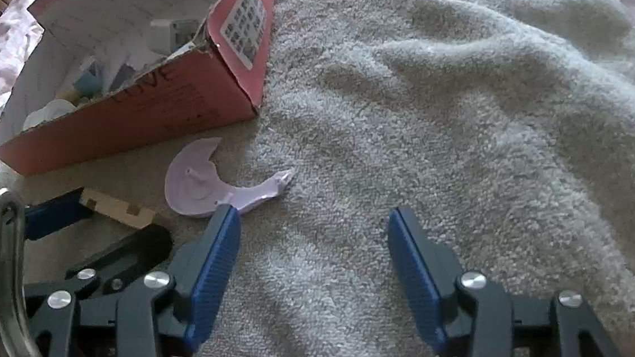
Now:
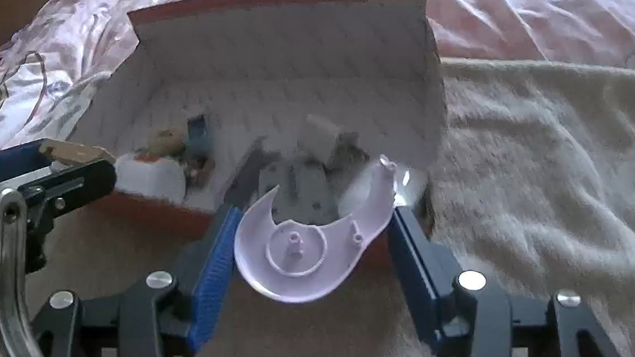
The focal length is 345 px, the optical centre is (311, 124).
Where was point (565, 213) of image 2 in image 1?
[423, 22]
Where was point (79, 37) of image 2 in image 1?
[17, 58]
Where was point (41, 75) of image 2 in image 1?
out of view
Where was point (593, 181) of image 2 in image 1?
out of view
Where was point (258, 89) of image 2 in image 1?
[139, 28]
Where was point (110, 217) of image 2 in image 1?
[39, 176]
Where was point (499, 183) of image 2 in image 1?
[342, 18]
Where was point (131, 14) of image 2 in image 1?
[30, 9]
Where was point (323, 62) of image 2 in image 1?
out of view
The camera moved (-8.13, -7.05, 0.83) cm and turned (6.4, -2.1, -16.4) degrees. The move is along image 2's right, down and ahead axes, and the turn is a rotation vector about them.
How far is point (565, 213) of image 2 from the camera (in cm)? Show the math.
Same point in image 1: (423, 22)
Lens distortion: too large to triangulate
Estimated depth ≈ 16.6 cm
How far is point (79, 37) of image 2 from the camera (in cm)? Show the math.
Same point in image 1: (17, 58)
Lens distortion: too large to triangulate
Estimated depth ≈ 54.1 cm
